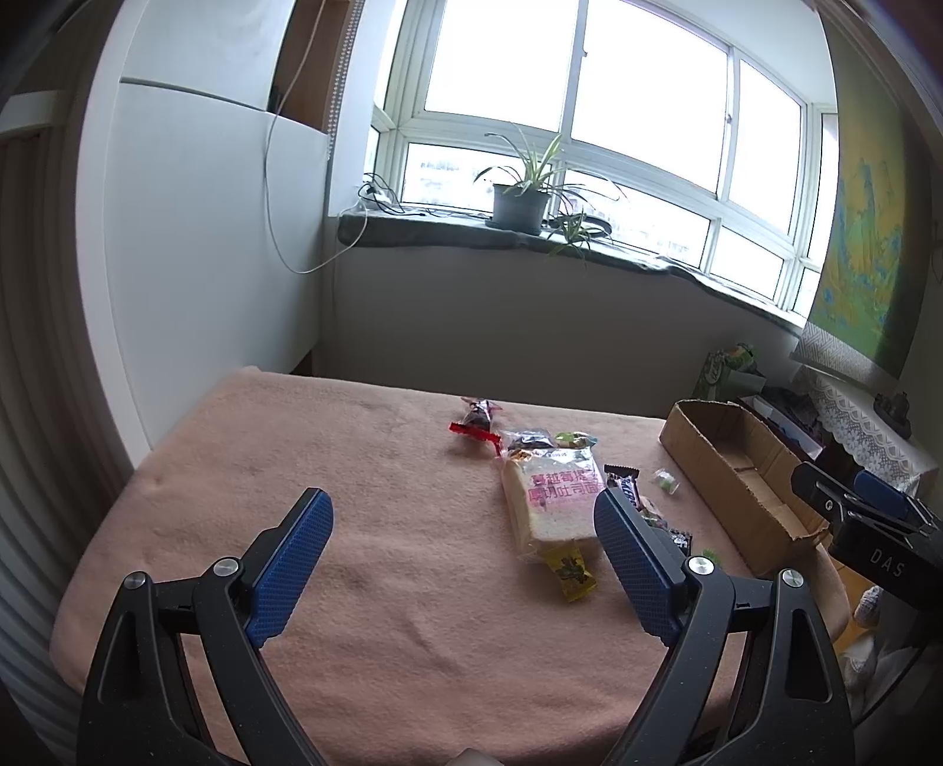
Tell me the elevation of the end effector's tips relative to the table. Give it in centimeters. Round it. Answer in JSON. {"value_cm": 15}
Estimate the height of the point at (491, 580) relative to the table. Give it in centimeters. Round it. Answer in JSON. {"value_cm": 0}
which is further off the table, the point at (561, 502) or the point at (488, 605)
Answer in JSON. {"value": "point at (561, 502)"}
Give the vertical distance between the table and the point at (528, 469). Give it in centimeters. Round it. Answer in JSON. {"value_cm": 4}
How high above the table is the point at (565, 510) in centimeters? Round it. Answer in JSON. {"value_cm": 3}
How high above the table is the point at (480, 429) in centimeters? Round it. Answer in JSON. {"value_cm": 2}
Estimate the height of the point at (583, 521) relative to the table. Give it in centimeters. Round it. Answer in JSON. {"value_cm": 3}
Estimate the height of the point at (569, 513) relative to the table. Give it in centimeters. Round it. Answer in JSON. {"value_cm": 3}
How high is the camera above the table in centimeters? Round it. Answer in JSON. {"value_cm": 24}
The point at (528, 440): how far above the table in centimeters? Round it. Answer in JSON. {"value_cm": 3}
